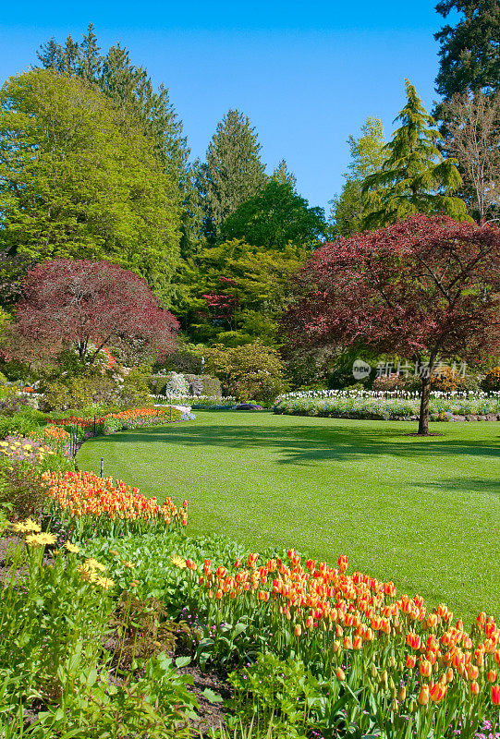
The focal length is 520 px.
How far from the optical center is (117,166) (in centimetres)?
2520

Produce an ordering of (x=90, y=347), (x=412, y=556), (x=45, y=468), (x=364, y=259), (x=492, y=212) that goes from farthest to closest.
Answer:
(x=492, y=212), (x=90, y=347), (x=364, y=259), (x=45, y=468), (x=412, y=556)

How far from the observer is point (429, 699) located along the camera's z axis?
5.75 feet

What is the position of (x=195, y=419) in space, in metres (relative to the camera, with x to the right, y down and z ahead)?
(-1.72, 1.59, 16.55)

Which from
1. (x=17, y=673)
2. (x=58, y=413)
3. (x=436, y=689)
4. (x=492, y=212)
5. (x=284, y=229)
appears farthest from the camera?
(x=284, y=229)

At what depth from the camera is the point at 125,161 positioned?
27.1 m

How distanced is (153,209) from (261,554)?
86.2 ft

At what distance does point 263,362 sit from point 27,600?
68.3 feet

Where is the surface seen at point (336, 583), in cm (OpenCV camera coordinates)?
(44, 109, 267)

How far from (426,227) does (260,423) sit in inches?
274

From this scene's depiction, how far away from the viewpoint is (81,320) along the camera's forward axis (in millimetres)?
15133

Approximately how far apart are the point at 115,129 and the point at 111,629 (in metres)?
28.3

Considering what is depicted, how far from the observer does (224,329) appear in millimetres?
33031

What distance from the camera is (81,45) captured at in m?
33.0

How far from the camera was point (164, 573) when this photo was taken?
10.4 feet

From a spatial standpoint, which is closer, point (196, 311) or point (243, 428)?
point (243, 428)

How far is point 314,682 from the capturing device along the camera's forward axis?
203cm

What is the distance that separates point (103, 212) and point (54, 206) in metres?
1.99

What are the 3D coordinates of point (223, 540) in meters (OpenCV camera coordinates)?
(-0.21, 1.35, 4.12)

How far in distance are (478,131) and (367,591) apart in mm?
31448

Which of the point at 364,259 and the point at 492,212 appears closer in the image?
the point at 364,259

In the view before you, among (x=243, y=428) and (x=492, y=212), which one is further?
(x=492, y=212)

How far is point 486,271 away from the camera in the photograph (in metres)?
10.6
